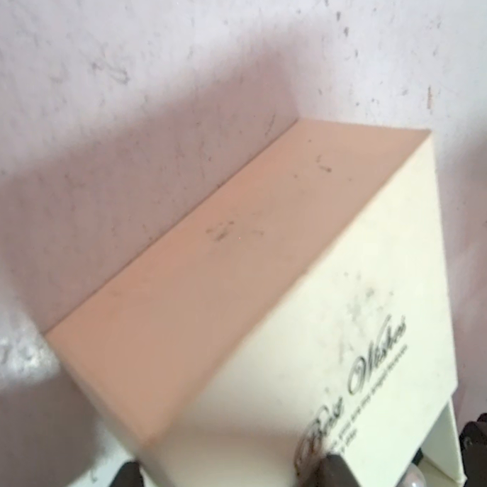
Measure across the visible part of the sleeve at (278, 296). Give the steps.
Actual size ≈ 8.1 cm
Edges: (200, 203), (413, 456)
Apparent size = √((413 − 200)² + (456 − 203)²) = 331 px
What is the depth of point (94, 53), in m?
0.083
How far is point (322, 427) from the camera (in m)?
0.090
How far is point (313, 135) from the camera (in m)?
0.109
